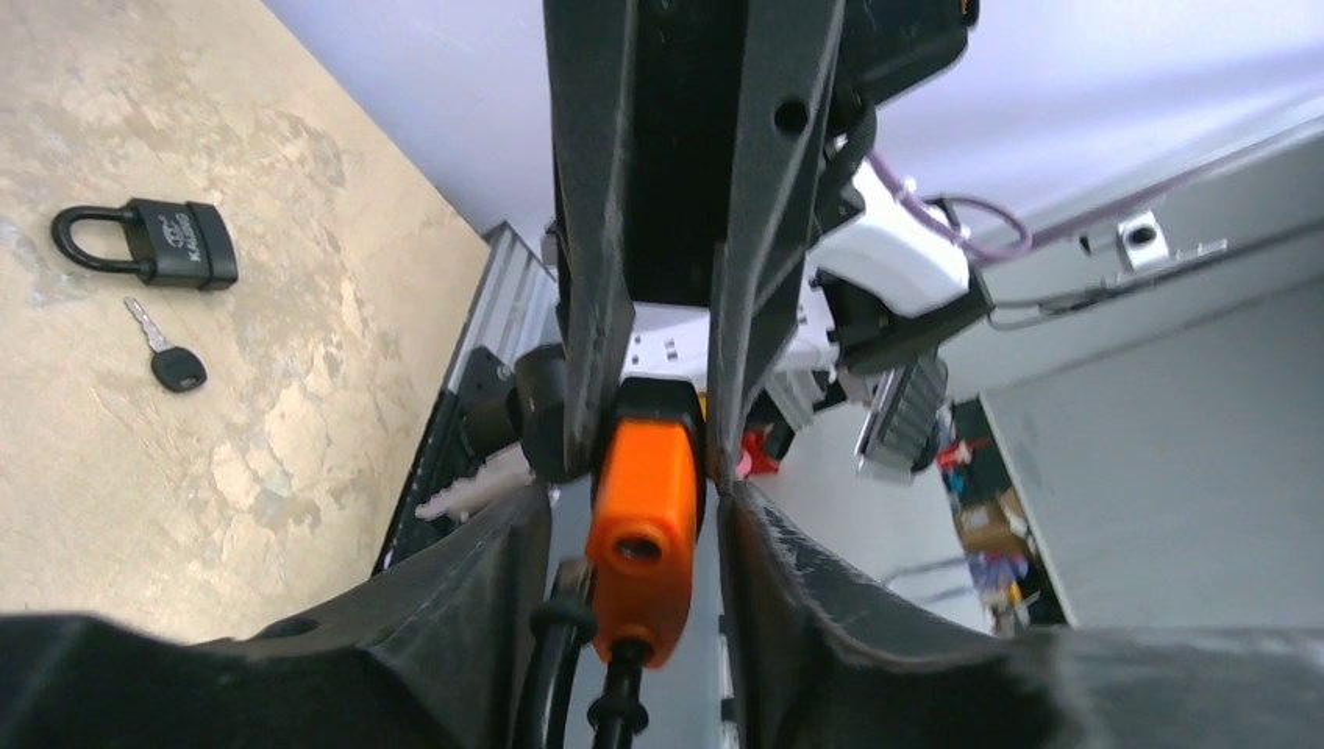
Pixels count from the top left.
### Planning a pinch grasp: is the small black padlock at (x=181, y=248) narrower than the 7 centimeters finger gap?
yes

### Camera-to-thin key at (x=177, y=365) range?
The thin key at (x=177, y=365) sits 40.4 centimeters from the camera.

